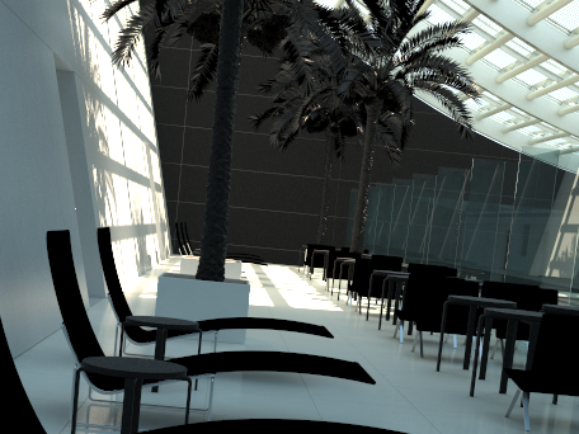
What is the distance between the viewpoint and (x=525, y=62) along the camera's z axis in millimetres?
27978

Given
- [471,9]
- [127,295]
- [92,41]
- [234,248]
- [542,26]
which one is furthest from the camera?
[234,248]

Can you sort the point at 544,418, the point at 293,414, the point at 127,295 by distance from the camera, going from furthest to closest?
the point at 127,295 → the point at 544,418 → the point at 293,414

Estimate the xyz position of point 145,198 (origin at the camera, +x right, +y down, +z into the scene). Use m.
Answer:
(-3.55, -0.43, 27.39)

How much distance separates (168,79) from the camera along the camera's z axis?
121 feet

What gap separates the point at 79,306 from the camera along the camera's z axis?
7.21 meters

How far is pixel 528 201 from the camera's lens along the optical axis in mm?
14941

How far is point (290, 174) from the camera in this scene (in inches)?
1464

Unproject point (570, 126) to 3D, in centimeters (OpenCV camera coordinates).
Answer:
(764, -241, 3104)

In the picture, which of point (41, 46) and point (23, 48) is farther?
point (41, 46)

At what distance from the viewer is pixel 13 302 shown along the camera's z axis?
369 inches

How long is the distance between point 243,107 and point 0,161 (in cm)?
2755

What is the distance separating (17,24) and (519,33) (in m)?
15.3

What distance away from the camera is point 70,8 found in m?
16.9

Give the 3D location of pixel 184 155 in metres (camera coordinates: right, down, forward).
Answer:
(-3.47, -1.99, 37.00)

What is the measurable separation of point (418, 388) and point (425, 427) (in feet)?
6.46

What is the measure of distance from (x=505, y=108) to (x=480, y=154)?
435cm

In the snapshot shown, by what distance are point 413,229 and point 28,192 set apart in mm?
13531

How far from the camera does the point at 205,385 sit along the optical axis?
870 cm

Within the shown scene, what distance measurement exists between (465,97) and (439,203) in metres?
14.8

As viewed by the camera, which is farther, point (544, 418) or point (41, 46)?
point (41, 46)

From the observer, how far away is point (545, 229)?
1495 centimetres
